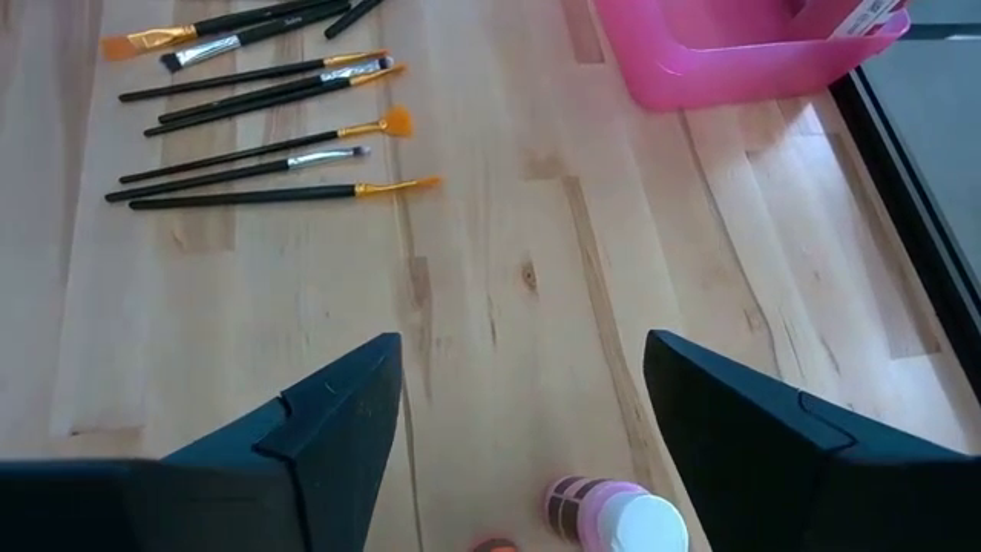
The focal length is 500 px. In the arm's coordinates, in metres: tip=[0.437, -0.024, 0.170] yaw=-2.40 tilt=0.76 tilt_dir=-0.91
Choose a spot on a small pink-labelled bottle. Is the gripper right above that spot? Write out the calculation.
Small pink-labelled bottle: at (613, 514)
Going straight down, the gripper lands at: (482, 431)
Error right in the image ≈ 0.043 m
Error up in the image ≈ -0.036 m
Image right, in the arm's axes = (cos(yaw), sin(yaw)) = (cos(-2.40), sin(-2.40)) = (-0.737, -0.675)
Image up, in the arm's axes = (-sin(yaw), cos(yaw)) = (0.675, -0.737)
Move = error right * image right + error up * image up = 0.043 * (-0.737, -0.675) + (-0.036) * (0.675, -0.737) = (-0.056, -0.002) m
Target = tip + move = (0.437, -0.024) + (-0.056, -0.002) = (0.381, -0.026) m
Length of the move = sqrt((-0.056)^2 + (-0.002)^2) = 0.056 m
Lined up (within 0.02 m)? 0.056 >= 0.02, so no
